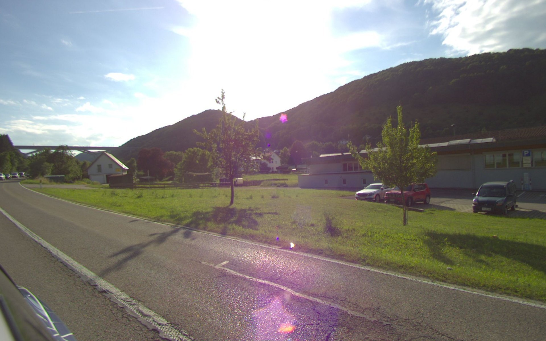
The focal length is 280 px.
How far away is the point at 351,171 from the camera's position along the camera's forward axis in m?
46.8

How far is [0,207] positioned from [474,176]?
38.6 meters

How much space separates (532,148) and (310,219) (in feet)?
91.1

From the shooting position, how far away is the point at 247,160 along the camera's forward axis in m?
17.7

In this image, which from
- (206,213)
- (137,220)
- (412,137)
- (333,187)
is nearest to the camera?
(137,220)

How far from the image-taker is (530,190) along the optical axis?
2631cm

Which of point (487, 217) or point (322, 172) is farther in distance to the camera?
point (322, 172)

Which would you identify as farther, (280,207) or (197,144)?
(197,144)

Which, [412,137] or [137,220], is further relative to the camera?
[412,137]

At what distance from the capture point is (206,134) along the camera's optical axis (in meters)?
17.7

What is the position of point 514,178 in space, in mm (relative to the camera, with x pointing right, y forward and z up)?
(23918, 27625, -850)

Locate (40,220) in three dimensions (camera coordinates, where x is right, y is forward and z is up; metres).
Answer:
(-7.68, 9.56, -1.66)

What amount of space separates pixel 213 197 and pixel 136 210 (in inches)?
519

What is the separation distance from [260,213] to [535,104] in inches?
1148

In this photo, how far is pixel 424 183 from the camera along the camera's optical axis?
10.6 metres

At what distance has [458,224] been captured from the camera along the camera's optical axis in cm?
1331

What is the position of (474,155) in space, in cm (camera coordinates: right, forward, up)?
(2186, 3019, 150)

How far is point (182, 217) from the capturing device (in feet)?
36.0

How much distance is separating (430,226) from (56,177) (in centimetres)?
6521

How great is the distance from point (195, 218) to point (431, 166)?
9.09 metres

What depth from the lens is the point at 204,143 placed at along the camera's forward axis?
17.7 meters

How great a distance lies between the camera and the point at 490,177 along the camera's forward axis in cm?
2919

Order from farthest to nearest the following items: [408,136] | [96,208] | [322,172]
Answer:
[322,172]
[96,208]
[408,136]
